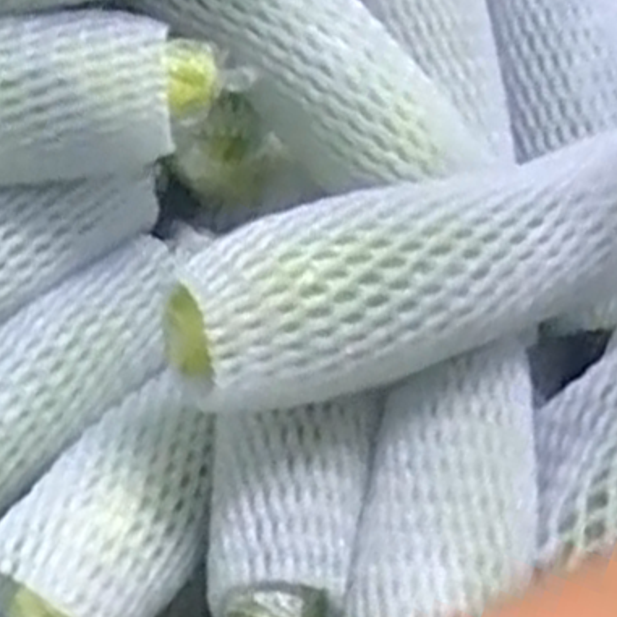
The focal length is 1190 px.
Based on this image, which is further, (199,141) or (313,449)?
(199,141)

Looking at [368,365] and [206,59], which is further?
[206,59]

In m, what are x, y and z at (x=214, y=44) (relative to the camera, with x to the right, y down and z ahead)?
(-0.040, -0.113, 0.502)

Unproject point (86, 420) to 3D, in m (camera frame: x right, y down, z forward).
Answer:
(-0.094, 0.047, 0.503)

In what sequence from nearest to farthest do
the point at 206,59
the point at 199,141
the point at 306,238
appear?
the point at 306,238
the point at 206,59
the point at 199,141

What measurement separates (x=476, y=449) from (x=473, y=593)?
0.054 metres

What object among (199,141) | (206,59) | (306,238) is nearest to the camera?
(306,238)

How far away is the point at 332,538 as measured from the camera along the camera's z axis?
458mm

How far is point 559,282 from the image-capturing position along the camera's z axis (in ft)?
1.583

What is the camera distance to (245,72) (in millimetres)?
502

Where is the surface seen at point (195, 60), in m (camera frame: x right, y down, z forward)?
(-0.046, -0.102, 0.483)

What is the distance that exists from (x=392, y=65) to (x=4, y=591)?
0.869 feet

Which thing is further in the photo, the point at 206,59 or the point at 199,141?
the point at 199,141

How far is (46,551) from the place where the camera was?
0.439 m

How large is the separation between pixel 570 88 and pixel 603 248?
0.372 ft

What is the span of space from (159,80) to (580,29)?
220 millimetres

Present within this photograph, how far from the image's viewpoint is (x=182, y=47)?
48.7cm

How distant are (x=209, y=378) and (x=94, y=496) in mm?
72

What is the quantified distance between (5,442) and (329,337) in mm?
148

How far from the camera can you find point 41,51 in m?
0.472

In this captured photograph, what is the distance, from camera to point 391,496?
47.1 centimetres

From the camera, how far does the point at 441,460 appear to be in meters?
0.472

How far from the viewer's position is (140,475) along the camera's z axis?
0.473 metres
